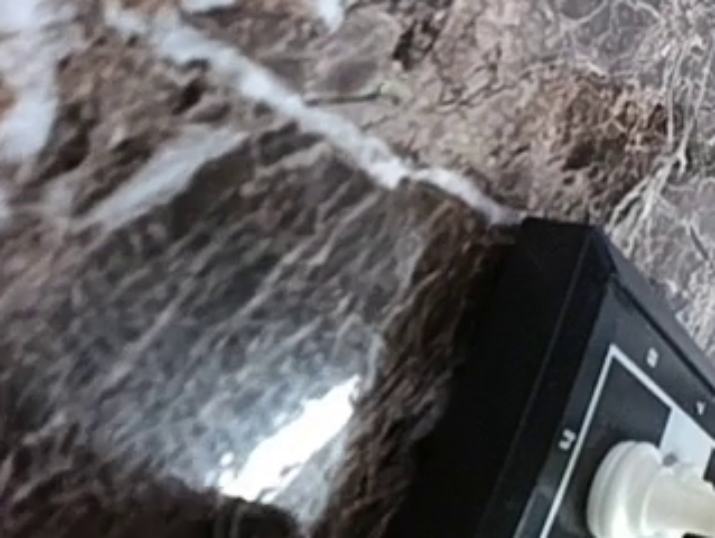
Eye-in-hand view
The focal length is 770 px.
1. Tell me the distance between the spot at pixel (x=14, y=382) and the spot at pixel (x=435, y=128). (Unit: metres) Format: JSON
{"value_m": 0.065}
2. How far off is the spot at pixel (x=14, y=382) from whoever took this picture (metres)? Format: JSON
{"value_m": 0.070}
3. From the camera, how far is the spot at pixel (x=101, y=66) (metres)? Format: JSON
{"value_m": 0.072}
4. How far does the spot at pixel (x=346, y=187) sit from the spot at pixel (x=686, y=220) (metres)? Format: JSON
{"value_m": 0.108}
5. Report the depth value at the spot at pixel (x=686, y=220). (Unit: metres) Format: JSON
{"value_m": 0.170}
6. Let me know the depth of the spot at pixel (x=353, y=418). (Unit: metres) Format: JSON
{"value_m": 0.102}
